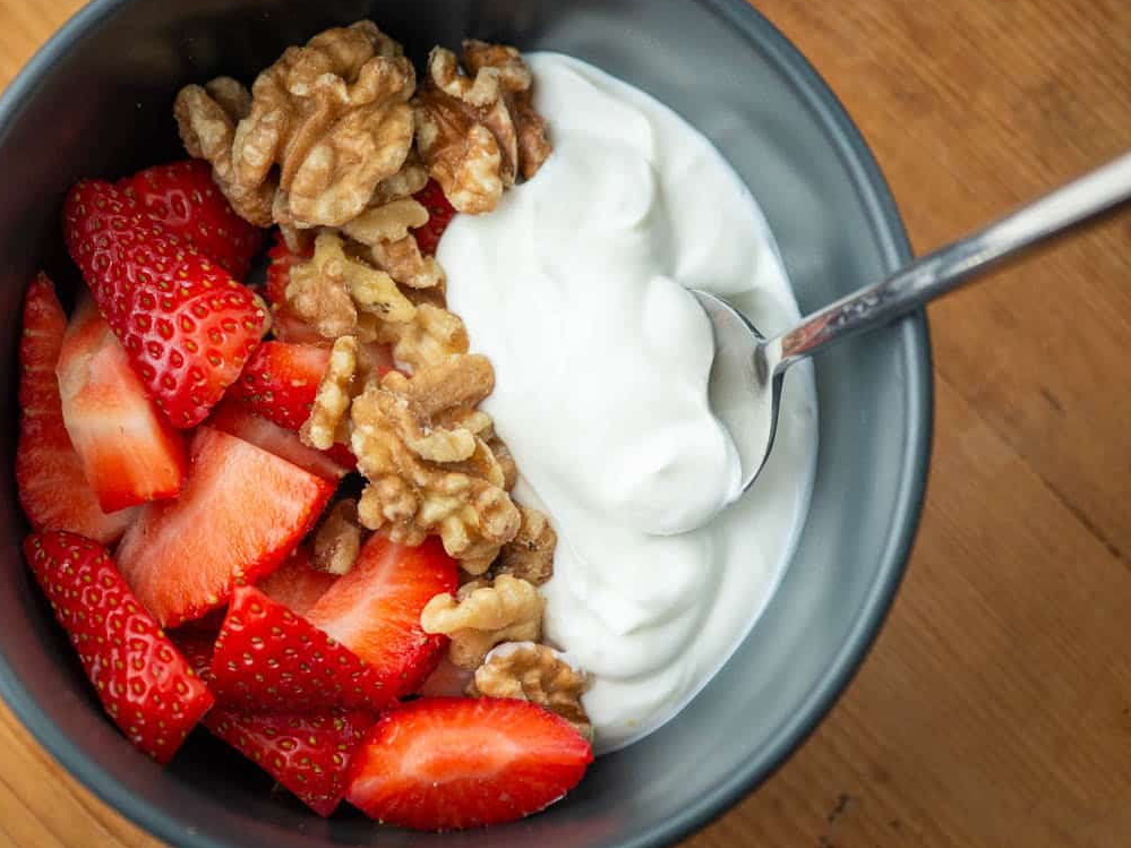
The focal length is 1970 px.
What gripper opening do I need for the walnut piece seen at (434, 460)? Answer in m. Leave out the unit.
0.018

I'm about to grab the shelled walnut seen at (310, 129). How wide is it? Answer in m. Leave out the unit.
0.024

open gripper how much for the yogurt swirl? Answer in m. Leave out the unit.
0.045

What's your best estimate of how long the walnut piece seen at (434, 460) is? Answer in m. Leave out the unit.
0.028

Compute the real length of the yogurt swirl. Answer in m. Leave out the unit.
0.089

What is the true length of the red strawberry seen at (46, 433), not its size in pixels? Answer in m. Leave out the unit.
0.034

